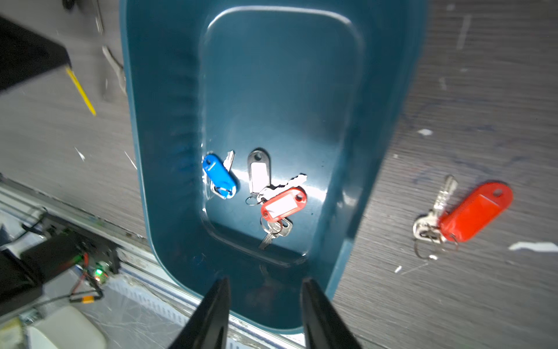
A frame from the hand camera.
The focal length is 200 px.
In Hebrew reading order, which of the orange-tagged key at (491, 198) or the red-tagged key at (285, 204) would be read last?
Answer: the red-tagged key
Facing the camera, which way do I nudge the blue-tagged key at (223, 185) so it gets nearer the orange-tagged key at (491, 198), my right or left?
Answer: left
Suppose a lens blur is added that grows stronger with distance from the camera. Which of the orange-tagged key at (491, 198) or the blue-tagged key at (223, 185) would be more blurred?
Answer: the blue-tagged key
